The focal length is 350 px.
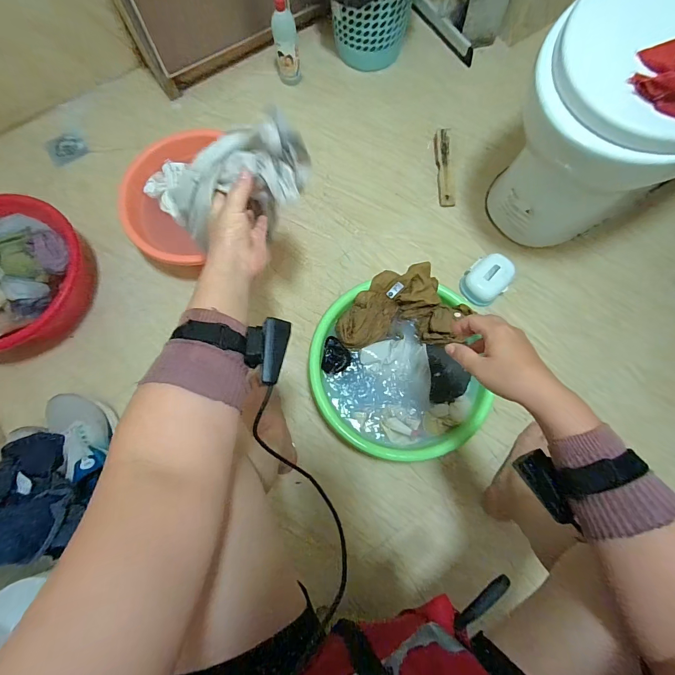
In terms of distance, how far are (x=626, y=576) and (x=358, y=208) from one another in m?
0.879

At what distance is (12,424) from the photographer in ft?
2.623

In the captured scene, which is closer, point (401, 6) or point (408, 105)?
point (401, 6)

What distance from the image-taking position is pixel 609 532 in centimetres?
30.1

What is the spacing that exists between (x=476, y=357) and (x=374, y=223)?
0.651 metres

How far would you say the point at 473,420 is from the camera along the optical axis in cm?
68.4

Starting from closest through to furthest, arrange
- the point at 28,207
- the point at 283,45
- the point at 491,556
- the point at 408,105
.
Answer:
1. the point at 491,556
2. the point at 28,207
3. the point at 283,45
4. the point at 408,105

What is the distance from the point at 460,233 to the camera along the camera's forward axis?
90.4 centimetres

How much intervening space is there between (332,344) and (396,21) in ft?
2.804

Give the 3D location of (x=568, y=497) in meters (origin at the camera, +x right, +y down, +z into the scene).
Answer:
(0.222, 0.153, 0.336)

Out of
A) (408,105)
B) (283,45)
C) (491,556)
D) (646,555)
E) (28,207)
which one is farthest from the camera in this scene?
(408,105)

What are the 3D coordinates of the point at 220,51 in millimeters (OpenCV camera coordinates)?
(-326, -797, 975)

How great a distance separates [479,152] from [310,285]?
2.105 ft

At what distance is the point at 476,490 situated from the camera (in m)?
0.761

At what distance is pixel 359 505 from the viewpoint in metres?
0.772

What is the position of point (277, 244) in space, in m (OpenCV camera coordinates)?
(-0.147, -0.230, 0.863)

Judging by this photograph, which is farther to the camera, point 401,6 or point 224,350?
point 401,6

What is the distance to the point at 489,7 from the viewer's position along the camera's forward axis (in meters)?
0.936

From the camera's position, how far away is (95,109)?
1042mm

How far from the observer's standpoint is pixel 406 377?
0.715m

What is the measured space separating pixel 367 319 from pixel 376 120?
29.79 inches

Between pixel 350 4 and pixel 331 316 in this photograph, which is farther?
pixel 350 4

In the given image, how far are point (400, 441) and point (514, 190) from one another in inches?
25.02
